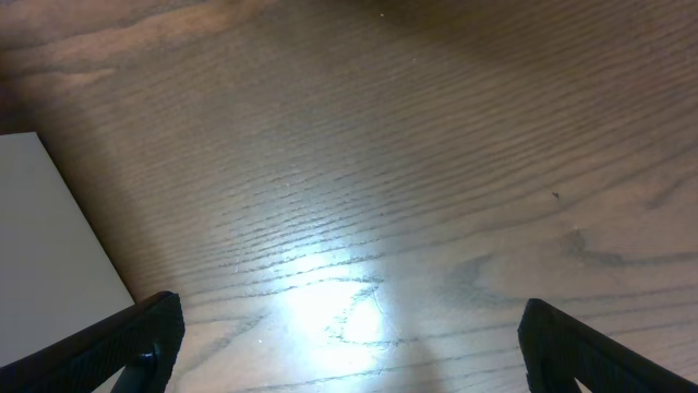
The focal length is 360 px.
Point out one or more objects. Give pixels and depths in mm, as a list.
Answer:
- container (44, 240): 200 mm

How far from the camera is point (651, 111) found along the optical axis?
205mm

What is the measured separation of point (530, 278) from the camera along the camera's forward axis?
235mm

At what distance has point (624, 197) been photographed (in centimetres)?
21.8

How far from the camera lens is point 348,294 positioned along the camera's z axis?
24.3 cm

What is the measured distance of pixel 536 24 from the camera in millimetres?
196

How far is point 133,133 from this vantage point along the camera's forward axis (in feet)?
0.72

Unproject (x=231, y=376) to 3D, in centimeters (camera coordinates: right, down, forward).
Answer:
(-8.6, 13.6, 26.4)

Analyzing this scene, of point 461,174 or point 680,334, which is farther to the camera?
point 680,334

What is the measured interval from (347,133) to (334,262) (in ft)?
0.28

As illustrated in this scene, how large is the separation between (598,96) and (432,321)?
17.4 cm

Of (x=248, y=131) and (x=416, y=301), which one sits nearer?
(x=248, y=131)

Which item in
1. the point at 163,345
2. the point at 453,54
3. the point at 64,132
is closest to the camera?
the point at 163,345

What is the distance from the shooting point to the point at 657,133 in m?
0.21

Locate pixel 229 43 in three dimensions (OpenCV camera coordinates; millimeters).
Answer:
(-68, -88, 205)

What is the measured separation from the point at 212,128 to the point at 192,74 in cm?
3.3

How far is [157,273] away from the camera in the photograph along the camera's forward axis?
24.5cm

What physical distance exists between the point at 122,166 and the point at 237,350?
0.15 m
